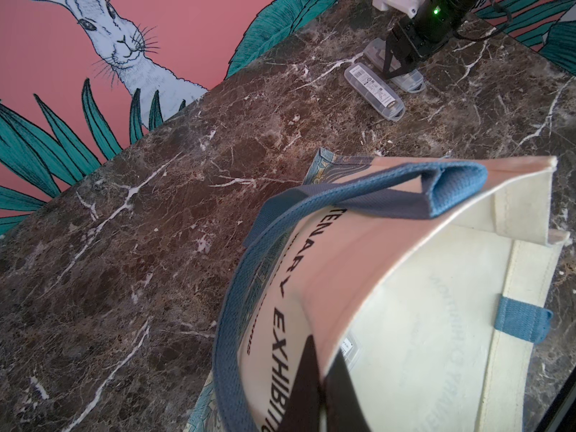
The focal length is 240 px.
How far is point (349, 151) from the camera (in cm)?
43.2
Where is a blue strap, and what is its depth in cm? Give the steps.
Pixel: (523, 320)
Endpoints: (517, 337), (528, 303)
Size in the image = sqrt((528 - 517)**2 + (337 - 303)**2) = 36 px
True size ~ 3.0 cm
Depth = focal length * true size / size in the image = 240 * 3.0 / 36 = 20.0 cm
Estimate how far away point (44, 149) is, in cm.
38.3
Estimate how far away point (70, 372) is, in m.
0.334
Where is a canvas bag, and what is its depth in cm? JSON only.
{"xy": [415, 327], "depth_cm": 21.3}
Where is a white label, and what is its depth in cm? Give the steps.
Pixel: (377, 90)
Endpoints: (354, 68), (390, 103)
Size in the image = sqrt((390 - 354)**2 + (103 - 68)**2) = 50 px
True size ~ 9.9 cm
Depth = focal length * true size / size in the image = 240 * 9.9 / 50 = 47.5 cm
